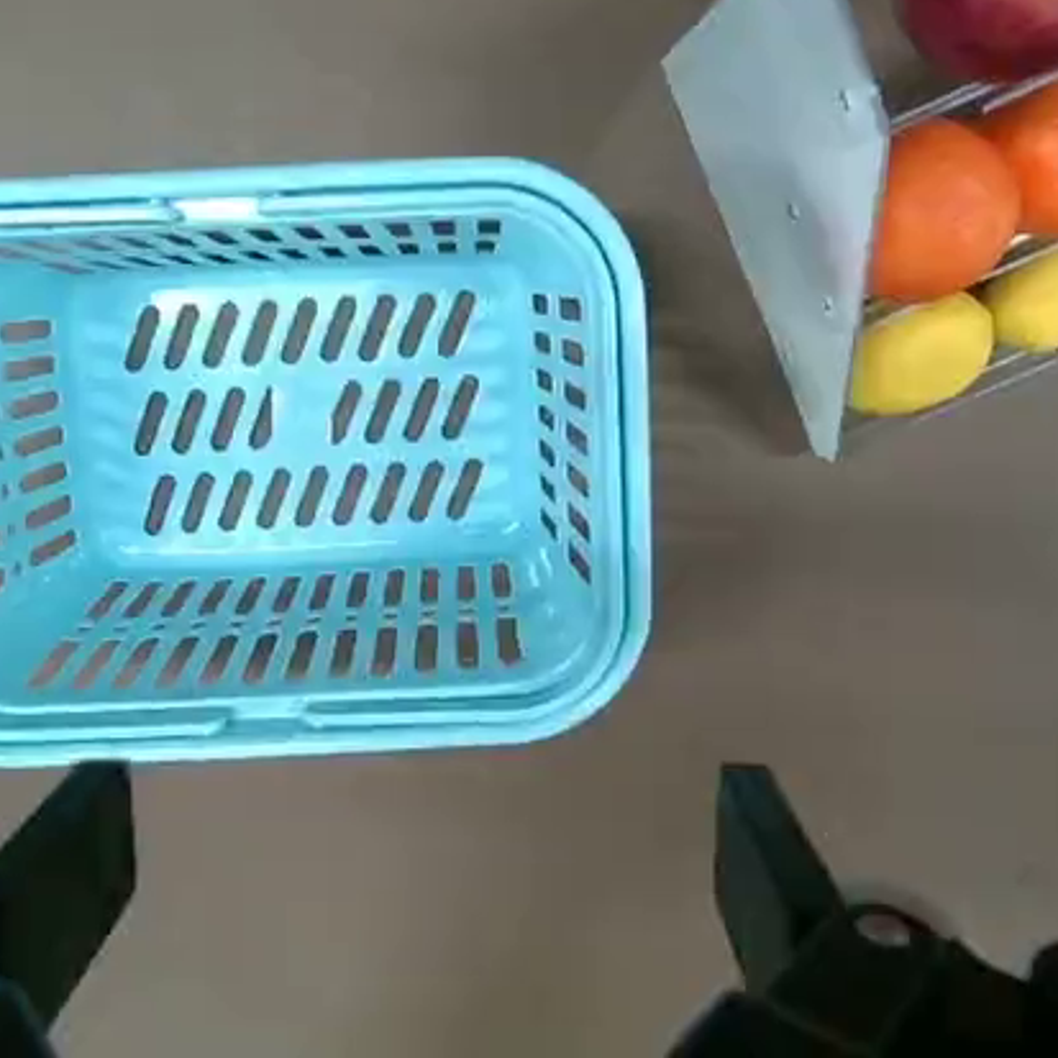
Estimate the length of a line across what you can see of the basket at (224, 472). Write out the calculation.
Real size ≈ 23.1 cm
Edge pixels: (216, 169), (241, 755)
Size in pixels = √((241 − 216)² + (755 − 169)²) = 587 px
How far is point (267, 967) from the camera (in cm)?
62.2
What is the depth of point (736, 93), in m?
0.45
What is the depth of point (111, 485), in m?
0.57
